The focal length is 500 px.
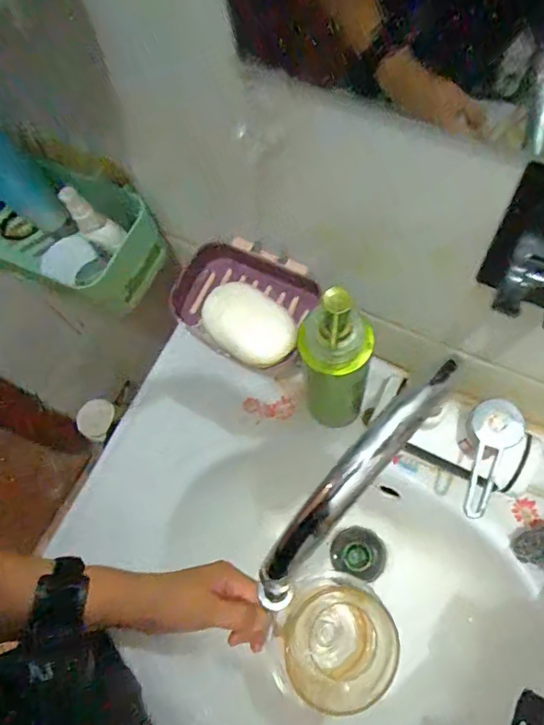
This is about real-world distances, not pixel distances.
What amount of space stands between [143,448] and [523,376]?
1.310 ft

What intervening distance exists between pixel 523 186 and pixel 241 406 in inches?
14.97

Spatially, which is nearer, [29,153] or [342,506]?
[342,506]

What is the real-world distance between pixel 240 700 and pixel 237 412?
0.291 metres

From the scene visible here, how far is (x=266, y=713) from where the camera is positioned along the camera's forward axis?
47.6 cm

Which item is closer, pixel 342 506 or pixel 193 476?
pixel 342 506

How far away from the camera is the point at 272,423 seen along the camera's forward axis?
1.842 ft

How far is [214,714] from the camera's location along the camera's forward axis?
47.3cm

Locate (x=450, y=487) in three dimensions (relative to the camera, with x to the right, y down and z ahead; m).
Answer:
(0.191, 0.135, 0.507)

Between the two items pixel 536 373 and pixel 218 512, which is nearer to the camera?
pixel 536 373

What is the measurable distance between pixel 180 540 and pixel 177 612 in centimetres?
14.7

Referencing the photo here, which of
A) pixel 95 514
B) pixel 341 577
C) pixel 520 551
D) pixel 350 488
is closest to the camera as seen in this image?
pixel 350 488

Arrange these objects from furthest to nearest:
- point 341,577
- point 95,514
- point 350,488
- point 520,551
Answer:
point 95,514 > point 520,551 > point 341,577 > point 350,488

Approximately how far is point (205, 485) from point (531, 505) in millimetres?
352

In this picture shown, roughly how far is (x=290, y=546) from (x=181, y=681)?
317 millimetres

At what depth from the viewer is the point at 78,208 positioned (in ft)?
1.491

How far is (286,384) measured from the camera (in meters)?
0.574

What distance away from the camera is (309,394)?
56.5 cm

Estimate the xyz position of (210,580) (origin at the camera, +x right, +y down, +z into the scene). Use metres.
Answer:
(-0.050, 0.186, 0.419)

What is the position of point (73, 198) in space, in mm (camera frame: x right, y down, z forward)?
(-165, -136, 446)

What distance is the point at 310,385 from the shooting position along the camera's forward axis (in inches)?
22.37

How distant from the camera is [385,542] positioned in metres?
0.611

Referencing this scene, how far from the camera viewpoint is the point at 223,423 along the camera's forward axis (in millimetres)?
567
